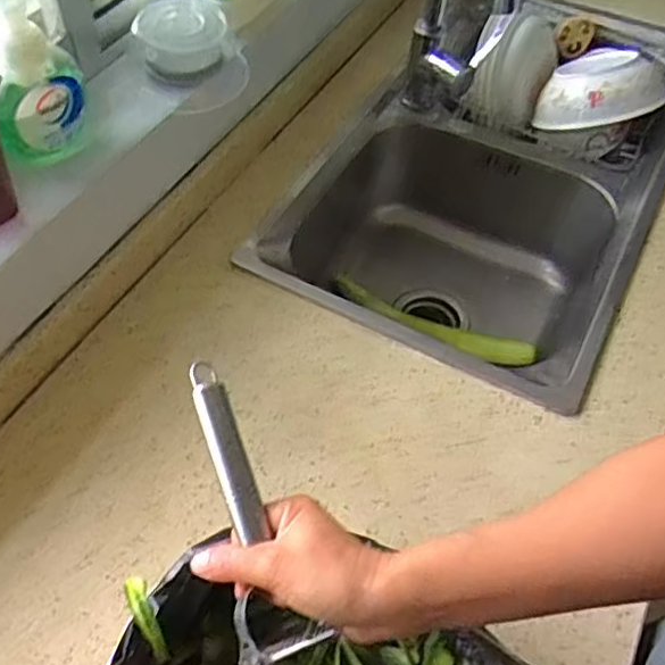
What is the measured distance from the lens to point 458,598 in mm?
346

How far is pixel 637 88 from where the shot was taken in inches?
37.20

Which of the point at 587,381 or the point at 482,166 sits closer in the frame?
the point at 587,381

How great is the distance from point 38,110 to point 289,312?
0.31 m

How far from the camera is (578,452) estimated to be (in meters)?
0.65

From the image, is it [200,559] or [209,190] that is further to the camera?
[209,190]

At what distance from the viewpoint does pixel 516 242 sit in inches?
41.07

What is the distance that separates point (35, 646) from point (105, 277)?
1.156ft

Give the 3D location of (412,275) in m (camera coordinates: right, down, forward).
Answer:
(0.126, -0.091, 1.112)

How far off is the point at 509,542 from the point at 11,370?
0.47m

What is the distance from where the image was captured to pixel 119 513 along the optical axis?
1.895ft

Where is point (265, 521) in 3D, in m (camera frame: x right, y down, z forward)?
(-0.039, 0.108, 0.383)

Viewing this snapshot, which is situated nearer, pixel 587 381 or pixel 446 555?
pixel 446 555

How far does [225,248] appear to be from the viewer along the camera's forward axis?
0.79 metres

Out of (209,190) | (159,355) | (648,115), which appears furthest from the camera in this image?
(648,115)

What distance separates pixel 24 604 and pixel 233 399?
25.2cm

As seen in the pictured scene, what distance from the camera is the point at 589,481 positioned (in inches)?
14.00

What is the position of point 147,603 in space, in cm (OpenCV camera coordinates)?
(-11.8, 17.2, 42.0)

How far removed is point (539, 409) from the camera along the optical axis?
672 mm

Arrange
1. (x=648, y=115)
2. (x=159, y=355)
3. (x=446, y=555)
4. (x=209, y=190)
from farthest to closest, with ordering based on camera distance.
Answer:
(x=648, y=115), (x=209, y=190), (x=159, y=355), (x=446, y=555)

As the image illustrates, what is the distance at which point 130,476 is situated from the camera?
0.60 metres

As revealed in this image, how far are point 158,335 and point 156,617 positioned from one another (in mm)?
338

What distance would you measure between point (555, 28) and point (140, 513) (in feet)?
3.30
